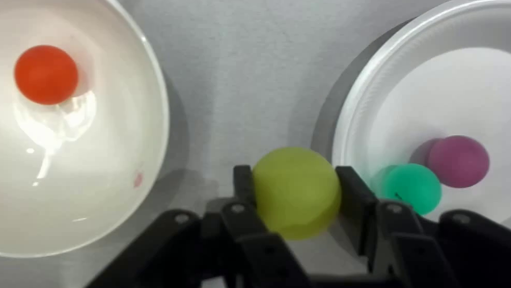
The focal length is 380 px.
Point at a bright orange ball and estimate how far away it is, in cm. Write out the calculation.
Location: (45, 68)
Opposite edges: (46, 45), (46, 104)
Size in the image = 104 − 45 = 59 px
Actual size ≈ 3.9 cm
Depth = focal length × actual size / size in the image = 380 × 3.9 / 59 = 25.1 cm
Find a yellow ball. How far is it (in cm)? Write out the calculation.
Location: (296, 181)
Opposite edges: (292, 147), (303, 238)
Size in the image = √((303 − 292)² + (238 − 147)²) = 92 px
Actual size ≈ 3.9 cm
Depth = focal length × actual size / size in the image = 380 × 3.9 / 92 = 16.1 cm
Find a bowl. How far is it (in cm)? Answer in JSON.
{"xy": [22, 175], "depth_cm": 27.9}
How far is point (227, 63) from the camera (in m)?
0.290
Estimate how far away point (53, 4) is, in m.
0.250
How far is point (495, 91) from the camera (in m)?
0.298
